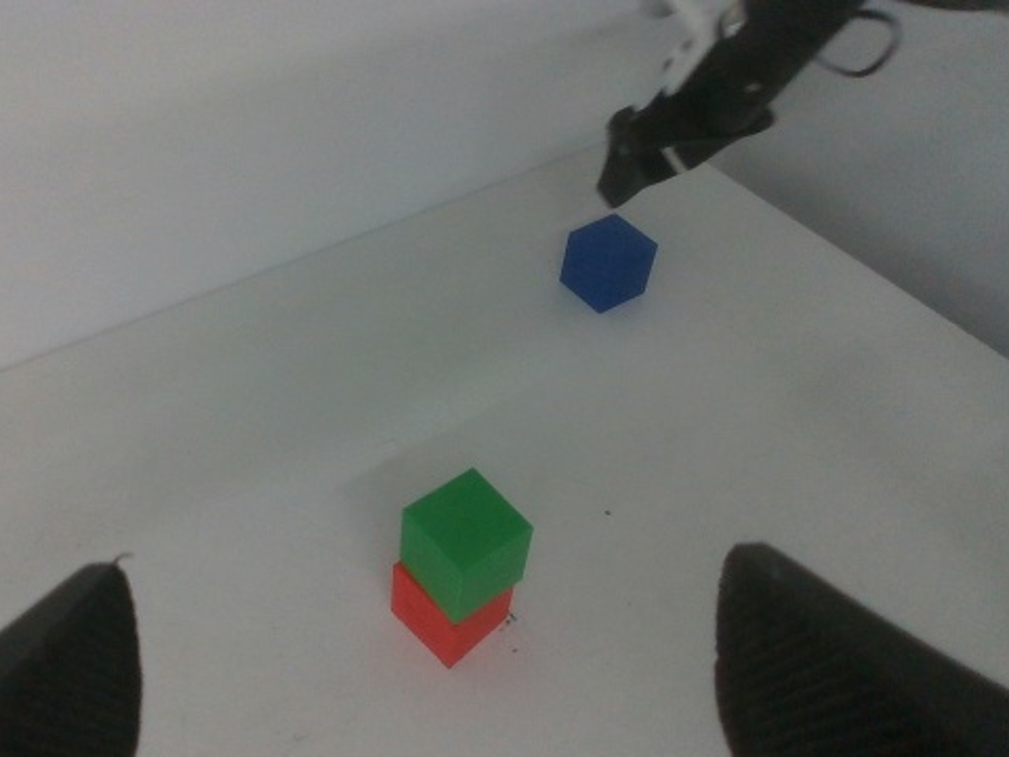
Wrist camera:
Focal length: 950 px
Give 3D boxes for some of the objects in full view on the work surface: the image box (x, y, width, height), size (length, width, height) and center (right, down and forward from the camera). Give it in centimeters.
red cube: [391, 564, 122, 105], [6.7, 3.7, 4.4], [-3.1, 13.9, 54.1] cm

